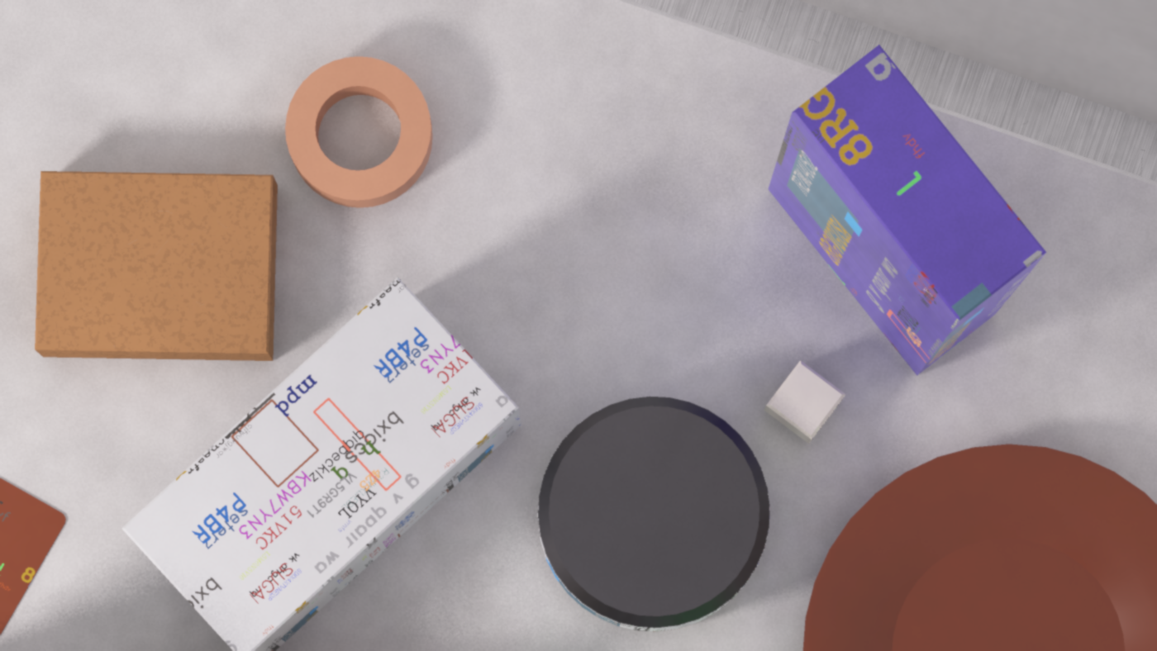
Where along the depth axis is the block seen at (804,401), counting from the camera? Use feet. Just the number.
5.0

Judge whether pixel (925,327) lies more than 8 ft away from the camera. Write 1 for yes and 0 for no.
0

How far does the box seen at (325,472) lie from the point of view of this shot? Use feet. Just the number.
4.9

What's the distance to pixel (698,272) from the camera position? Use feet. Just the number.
5.1

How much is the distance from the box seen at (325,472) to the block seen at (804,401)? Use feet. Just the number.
0.6

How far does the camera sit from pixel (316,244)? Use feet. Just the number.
5.1

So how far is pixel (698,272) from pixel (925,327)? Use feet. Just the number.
0.4

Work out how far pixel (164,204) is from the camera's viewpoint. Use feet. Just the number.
5.0

